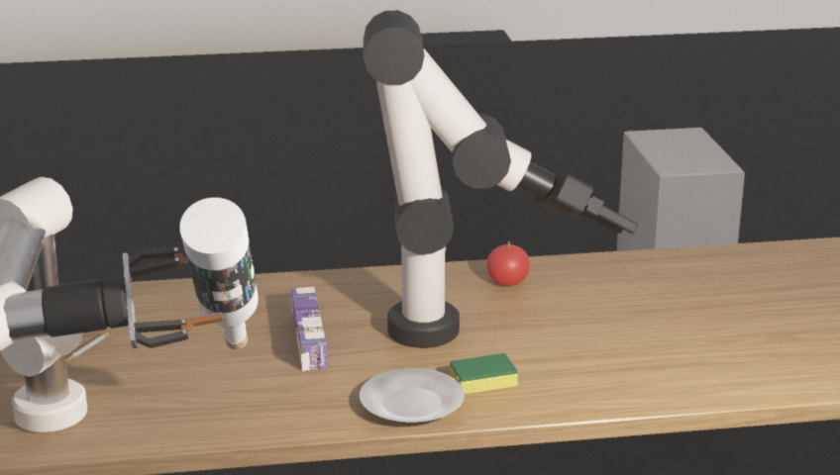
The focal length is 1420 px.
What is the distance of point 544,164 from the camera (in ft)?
17.595

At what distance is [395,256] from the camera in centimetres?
461.5

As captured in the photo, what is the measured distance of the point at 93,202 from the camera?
504.0 centimetres

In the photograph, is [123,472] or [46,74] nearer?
[123,472]

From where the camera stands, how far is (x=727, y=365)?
2.142m

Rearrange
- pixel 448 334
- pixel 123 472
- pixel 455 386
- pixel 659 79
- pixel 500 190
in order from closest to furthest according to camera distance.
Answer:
pixel 123 472 → pixel 455 386 → pixel 448 334 → pixel 500 190 → pixel 659 79

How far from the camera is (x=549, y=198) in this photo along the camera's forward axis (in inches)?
84.05

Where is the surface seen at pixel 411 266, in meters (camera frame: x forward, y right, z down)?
(2.165, -0.013, 0.045)

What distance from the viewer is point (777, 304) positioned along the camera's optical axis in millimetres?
2328

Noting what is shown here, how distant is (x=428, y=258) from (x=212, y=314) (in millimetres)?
479

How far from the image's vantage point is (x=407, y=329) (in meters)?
2.184

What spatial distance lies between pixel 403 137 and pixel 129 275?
489 mm

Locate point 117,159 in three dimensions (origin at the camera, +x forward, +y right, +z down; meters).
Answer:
(5.423, -1.157, -0.297)

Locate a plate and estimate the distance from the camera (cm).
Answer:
[412,395], 205.7 cm

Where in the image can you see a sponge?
(484, 373)

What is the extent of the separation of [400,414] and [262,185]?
324.8 centimetres

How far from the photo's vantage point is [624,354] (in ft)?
7.132

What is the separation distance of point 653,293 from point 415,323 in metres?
0.433

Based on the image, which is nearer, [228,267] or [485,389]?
[228,267]
